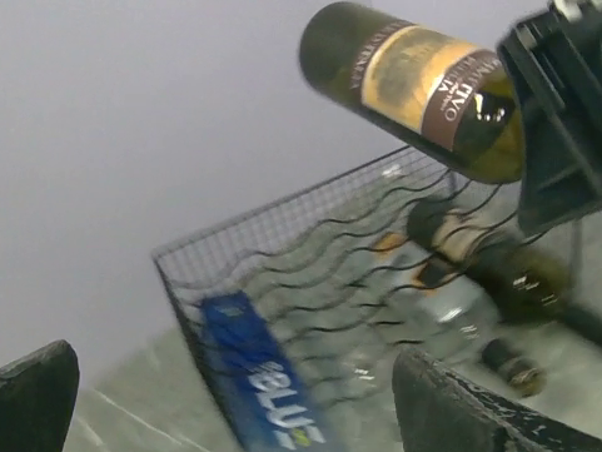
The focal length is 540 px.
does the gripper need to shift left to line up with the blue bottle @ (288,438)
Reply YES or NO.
NO
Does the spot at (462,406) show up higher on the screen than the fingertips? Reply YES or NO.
NO
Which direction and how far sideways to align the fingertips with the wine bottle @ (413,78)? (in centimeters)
10 cm right
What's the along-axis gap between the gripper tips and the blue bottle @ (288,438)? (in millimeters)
99 mm
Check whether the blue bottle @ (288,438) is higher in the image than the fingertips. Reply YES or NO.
NO
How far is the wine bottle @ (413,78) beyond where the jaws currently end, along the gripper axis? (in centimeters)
24 cm
